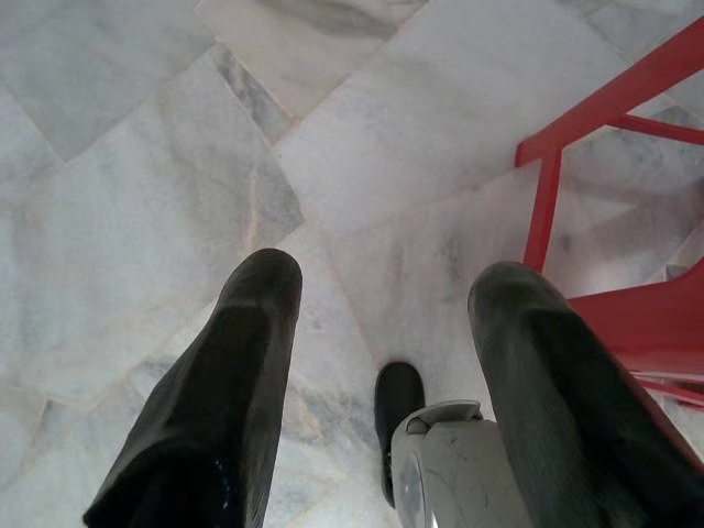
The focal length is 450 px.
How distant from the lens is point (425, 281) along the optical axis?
0.663 metres

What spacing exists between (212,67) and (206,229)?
0.874 ft

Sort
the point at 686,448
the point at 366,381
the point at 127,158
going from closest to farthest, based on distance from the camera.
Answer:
the point at 686,448, the point at 366,381, the point at 127,158

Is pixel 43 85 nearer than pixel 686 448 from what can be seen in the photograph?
No

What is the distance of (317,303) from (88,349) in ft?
1.191

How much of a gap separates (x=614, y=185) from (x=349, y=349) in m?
0.472

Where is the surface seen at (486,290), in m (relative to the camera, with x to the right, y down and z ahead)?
(0.028, 0.006, 0.096)

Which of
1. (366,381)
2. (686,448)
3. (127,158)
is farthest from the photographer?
(127,158)

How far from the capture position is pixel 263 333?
0.232ft

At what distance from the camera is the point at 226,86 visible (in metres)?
0.713

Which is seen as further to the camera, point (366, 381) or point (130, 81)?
point (130, 81)

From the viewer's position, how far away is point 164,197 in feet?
2.299

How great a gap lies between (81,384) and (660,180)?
3.072ft

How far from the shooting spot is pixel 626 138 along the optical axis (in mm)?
680

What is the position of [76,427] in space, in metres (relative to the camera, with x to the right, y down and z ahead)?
(-0.424, 0.247, 0.673)

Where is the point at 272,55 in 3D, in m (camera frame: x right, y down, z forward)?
(-0.135, -0.338, 0.716)

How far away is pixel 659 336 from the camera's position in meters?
0.304

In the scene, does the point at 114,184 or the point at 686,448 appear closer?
the point at 686,448

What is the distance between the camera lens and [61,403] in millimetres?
678

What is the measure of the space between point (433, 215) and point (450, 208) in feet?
0.088

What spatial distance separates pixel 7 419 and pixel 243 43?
69.5 cm

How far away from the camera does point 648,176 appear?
0.672m

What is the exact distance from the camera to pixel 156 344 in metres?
0.677
